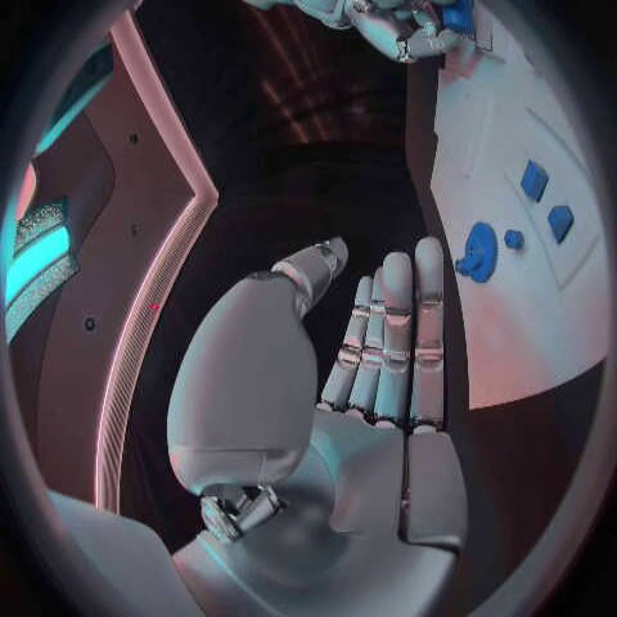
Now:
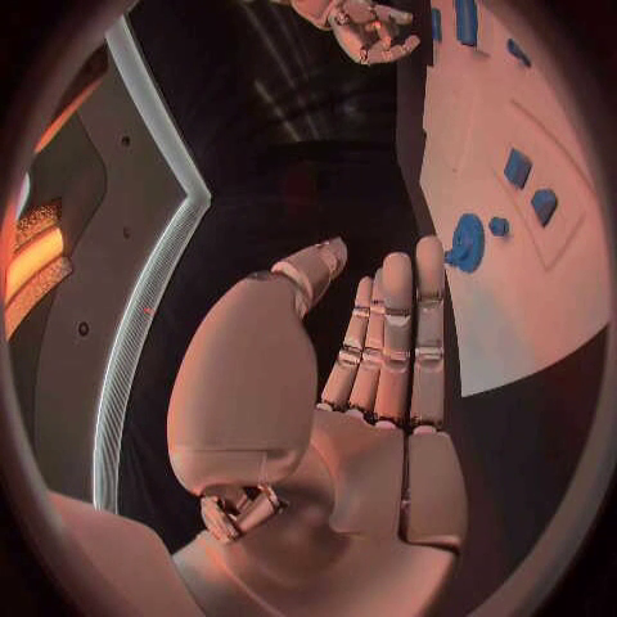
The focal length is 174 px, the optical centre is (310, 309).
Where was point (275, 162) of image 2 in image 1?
[283, 163]
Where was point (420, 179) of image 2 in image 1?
[431, 183]
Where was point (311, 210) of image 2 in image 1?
[319, 212]
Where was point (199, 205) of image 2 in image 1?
[207, 203]
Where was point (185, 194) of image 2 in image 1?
[193, 193]
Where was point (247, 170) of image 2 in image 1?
[255, 170]
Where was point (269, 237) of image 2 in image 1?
[276, 238]
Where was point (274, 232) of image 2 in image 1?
[281, 233]
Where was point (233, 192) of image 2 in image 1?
[240, 192]
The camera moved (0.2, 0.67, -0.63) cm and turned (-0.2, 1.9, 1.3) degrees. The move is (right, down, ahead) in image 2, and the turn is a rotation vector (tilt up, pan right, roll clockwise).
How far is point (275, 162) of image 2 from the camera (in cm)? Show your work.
Same point in image 1: (283, 163)
Lens distortion: too large to triangulate
Depth: about 105.6 cm
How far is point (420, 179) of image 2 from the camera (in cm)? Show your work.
Same point in image 1: (431, 183)
Lens distortion: too large to triangulate
Depth: about 30.9 cm
